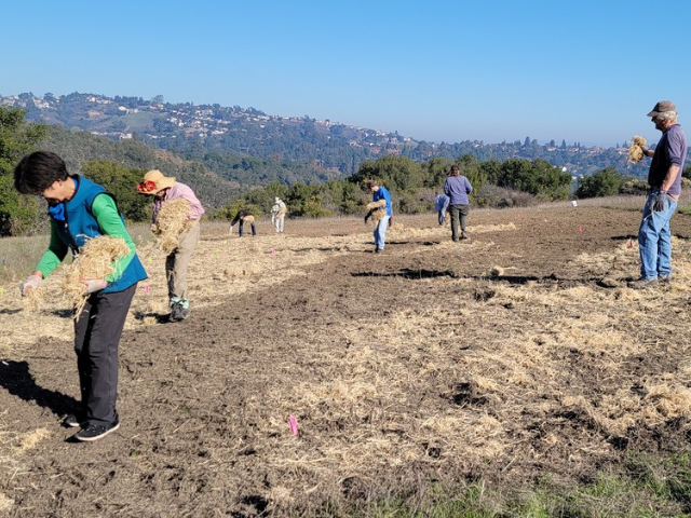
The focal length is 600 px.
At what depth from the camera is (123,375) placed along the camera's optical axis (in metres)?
6.03

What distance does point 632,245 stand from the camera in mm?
12938

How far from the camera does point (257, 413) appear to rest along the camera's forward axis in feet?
16.1

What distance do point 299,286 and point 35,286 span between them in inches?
251

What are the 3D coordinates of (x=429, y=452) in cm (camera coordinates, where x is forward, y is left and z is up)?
(420, -59, -136)

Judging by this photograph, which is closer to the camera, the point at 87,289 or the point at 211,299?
the point at 87,289

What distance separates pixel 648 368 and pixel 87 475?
189 inches

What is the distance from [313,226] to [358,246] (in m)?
12.5

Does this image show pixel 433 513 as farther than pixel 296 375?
No

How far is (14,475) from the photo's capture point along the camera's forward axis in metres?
4.09

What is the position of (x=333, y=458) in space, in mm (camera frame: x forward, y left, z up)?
(4191, 87, -1396)

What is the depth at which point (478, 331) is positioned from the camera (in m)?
6.95

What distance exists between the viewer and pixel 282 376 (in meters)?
5.77

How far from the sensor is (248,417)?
4855 millimetres

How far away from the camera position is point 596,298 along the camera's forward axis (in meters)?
8.10

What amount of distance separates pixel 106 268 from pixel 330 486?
6.99 ft

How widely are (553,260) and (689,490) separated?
28.6 ft

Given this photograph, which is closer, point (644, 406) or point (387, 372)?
point (644, 406)

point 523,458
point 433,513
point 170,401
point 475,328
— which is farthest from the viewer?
point 475,328

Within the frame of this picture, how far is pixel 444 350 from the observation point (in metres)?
6.37

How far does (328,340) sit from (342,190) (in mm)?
68060

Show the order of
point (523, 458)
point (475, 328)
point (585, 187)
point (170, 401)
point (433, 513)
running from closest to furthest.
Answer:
1. point (433, 513)
2. point (523, 458)
3. point (170, 401)
4. point (475, 328)
5. point (585, 187)

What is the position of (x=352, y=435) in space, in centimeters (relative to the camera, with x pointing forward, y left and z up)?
(451, -5, -133)
